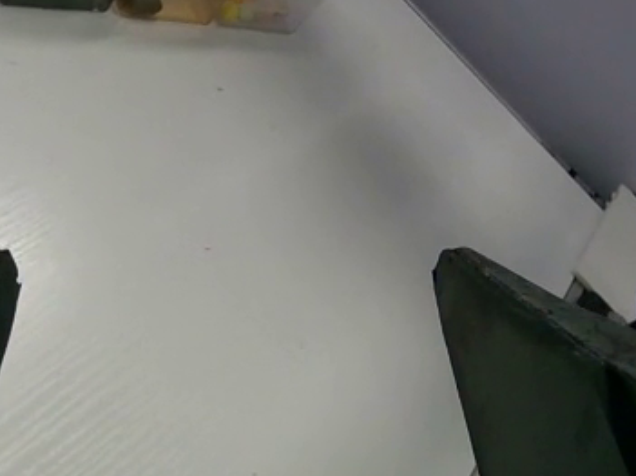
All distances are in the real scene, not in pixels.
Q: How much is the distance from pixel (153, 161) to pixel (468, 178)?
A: ~28.7 centimetres.
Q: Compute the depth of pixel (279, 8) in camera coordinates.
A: ~52.2 centimetres.
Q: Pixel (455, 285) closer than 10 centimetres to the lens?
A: No.
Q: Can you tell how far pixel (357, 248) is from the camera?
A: ~47.1 centimetres.
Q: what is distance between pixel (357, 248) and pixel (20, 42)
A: ~24.5 centimetres.
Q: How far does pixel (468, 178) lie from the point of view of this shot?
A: ~59.3 centimetres.
